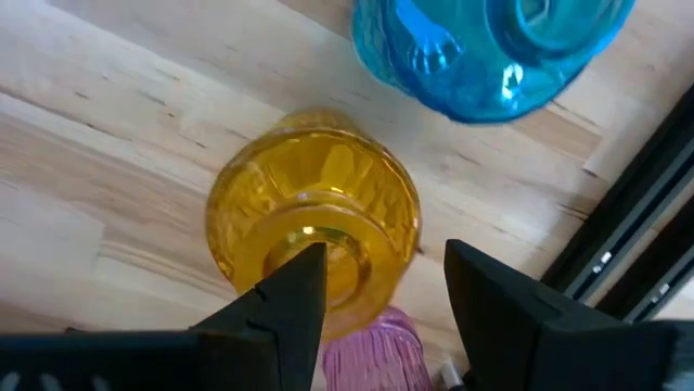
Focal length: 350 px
> Camera distance of the spot at column 148, row 91 in cm? Leave out the unit.
17
> Compare the spot at column 316, row 320 with the spot at column 414, row 374: which one is closer to the camera?
spot at column 316, row 320
> Depth check: which is nearer the camera, the spot at column 256, row 131 or the spot at column 287, row 350?
spot at column 287, row 350
> What's the z-distance of the spot at column 632, row 281 from the camera in cm? Leave out the unit.
24
> Report the depth value at the spot at column 306, row 89. [cm] Leave out the unit.
17
